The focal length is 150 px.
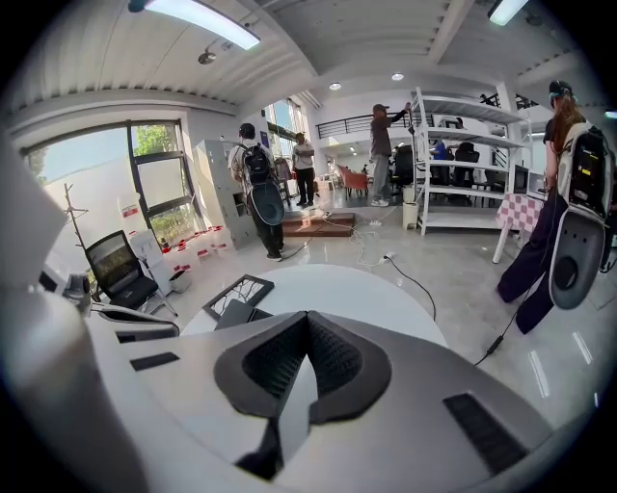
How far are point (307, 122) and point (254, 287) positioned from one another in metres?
7.032

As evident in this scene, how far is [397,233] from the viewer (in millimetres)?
2020

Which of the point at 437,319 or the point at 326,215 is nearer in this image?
the point at 437,319

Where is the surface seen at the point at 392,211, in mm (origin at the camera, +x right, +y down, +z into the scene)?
(1470, -585, 2358)

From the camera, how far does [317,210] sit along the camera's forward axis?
294.6cm

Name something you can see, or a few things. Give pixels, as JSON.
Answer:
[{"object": "telephone", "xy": [231, 314]}]

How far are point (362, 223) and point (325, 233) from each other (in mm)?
777

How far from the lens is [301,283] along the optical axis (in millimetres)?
352

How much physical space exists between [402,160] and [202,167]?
376.4 centimetres

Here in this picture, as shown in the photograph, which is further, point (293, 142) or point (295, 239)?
point (293, 142)

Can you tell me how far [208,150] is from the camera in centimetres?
170.0

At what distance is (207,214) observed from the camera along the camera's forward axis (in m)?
2.213

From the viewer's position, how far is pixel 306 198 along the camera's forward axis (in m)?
3.705

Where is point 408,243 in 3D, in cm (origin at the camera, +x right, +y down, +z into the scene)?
(130.3, -1.5, 172.5)

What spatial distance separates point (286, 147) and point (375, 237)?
15.698 ft

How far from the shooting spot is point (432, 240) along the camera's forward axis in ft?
5.451

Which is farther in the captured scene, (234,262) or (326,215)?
(326,215)

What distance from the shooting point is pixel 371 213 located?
251.7 cm
